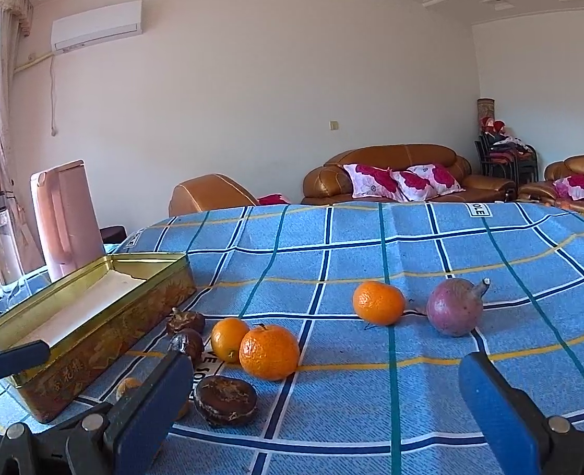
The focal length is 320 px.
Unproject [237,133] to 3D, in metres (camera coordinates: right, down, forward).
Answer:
(-0.473, -0.889, 2.619)

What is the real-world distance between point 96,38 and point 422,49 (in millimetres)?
3450

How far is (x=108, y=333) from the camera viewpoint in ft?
0.88

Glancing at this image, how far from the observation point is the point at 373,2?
2.80 m

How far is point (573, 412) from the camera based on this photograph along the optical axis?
122 millimetres

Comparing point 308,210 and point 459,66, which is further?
point 459,66

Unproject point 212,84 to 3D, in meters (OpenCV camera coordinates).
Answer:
(-0.692, -1.289, 2.428)

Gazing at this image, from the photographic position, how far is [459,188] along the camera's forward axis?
2.77 meters

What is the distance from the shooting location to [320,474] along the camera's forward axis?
0.14 meters

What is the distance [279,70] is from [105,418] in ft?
9.85

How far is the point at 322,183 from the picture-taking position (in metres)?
2.68

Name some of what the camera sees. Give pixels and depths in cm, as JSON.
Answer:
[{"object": "kettle", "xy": [66, 215], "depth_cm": 47.7}, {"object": "dark fruit", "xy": [226, 401], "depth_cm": 17.7}]

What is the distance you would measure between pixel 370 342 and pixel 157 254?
0.33 m

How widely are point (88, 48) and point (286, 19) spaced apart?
1.78 metres

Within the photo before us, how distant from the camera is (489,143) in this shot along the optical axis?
10.734ft

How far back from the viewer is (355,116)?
3014mm

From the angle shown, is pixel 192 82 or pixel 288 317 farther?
pixel 192 82

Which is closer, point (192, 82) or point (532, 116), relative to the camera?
point (192, 82)
